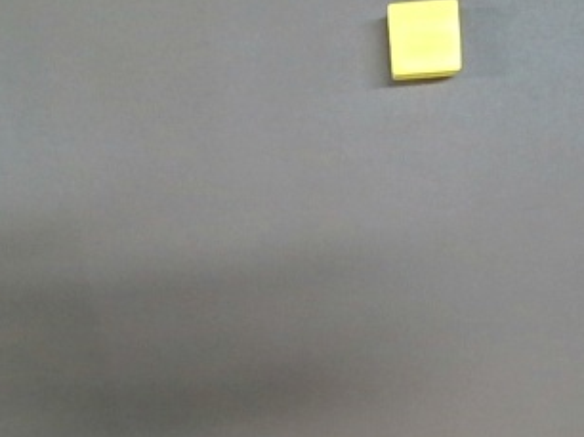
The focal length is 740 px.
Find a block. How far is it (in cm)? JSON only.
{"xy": [424, 39], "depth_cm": 51.1}
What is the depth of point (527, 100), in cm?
56.6
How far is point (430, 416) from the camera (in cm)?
62.3
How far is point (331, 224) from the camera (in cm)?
58.9
